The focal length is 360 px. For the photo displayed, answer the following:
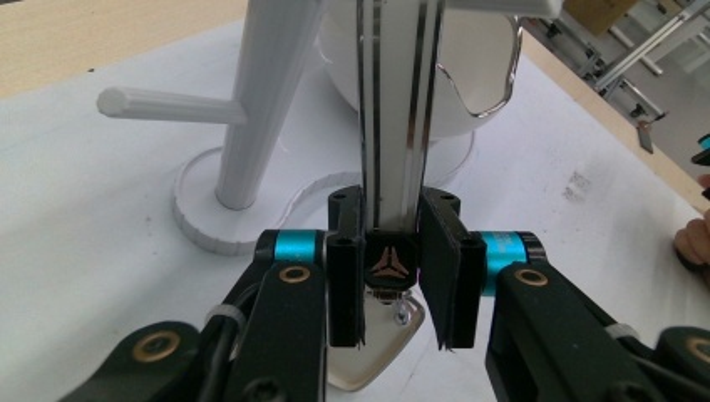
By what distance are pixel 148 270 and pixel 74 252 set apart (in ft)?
0.10

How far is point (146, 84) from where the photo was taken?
0.681 feet

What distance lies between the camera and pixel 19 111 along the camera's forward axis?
173mm

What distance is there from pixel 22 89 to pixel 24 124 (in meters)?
0.03

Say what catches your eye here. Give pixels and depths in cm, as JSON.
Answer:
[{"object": "strap", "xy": [394, 126], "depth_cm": 7.5}]

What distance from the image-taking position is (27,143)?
0.17 m

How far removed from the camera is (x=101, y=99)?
80 millimetres

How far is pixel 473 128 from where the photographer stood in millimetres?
213

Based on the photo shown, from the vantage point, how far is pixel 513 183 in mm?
304

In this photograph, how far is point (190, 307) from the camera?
164 millimetres

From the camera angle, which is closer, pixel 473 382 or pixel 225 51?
pixel 473 382

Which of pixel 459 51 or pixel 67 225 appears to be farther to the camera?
pixel 459 51

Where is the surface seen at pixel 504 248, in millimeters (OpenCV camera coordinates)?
(33, 11, 80)

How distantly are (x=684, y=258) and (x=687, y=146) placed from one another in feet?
8.58

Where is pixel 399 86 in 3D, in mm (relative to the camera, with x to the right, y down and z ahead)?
(9, -23, 71)

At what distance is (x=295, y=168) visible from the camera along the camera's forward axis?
20.6 cm

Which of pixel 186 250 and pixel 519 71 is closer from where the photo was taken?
pixel 186 250

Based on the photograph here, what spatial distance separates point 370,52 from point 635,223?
0.40m
